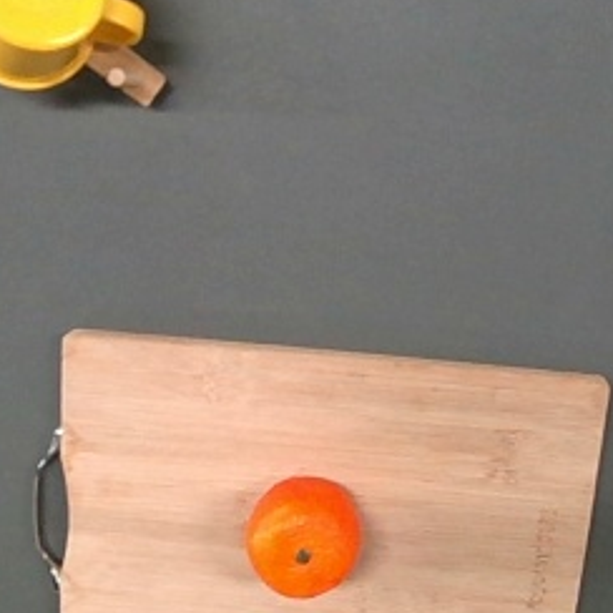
(1) How wide is the orange from the gripper's point of view? Report lengths in centimeters. Leave out the unit.
Solution: 6.5
(2) What's the z-distance of the bamboo cutting board from the camera? Report lengths in centimeters. Leave out the unit.
Solution: 59.8
